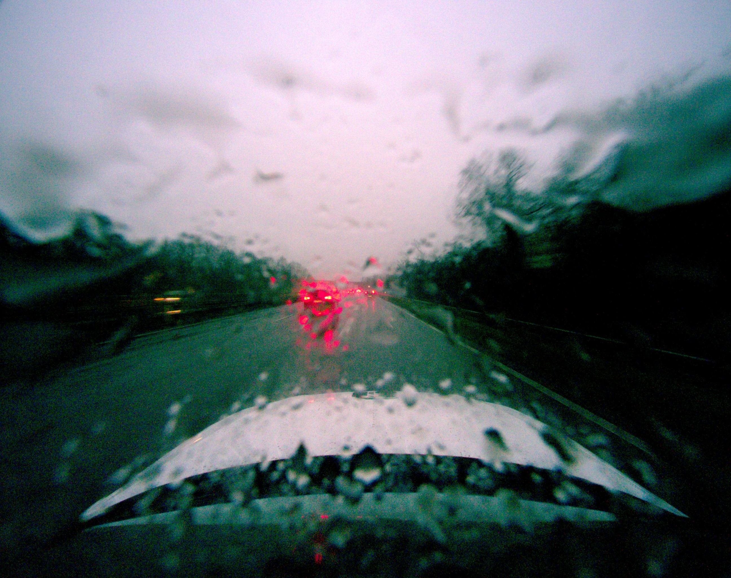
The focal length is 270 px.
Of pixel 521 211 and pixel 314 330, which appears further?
pixel 314 330

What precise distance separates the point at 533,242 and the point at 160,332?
12676 mm

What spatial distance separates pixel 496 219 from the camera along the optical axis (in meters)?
6.71

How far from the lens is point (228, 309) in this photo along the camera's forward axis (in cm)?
1955

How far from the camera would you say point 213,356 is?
648 centimetres

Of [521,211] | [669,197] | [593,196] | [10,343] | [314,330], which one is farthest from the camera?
[314,330]

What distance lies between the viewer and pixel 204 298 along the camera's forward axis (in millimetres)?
17075

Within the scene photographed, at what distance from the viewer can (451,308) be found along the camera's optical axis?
3258 centimetres

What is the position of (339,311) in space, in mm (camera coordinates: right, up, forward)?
(-1799, -1352, 15647)

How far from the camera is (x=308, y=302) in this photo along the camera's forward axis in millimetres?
15243

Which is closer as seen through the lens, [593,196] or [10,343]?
[593,196]

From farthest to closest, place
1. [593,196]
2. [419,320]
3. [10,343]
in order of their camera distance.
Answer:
[419,320] → [10,343] → [593,196]

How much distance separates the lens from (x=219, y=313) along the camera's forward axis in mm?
17408

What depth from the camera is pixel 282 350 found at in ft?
22.7

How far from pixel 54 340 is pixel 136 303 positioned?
422 cm

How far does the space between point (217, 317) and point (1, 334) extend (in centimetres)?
903

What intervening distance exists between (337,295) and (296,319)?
261 cm

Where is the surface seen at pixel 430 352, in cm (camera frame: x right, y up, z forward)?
(140, -150, 639)

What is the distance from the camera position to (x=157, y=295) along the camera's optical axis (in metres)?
13.3

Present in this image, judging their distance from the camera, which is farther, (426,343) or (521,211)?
(426,343)

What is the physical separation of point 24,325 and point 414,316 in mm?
14426

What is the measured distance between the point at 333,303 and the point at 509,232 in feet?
35.3

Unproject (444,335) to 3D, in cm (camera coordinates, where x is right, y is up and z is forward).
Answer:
(246, -157, 904)
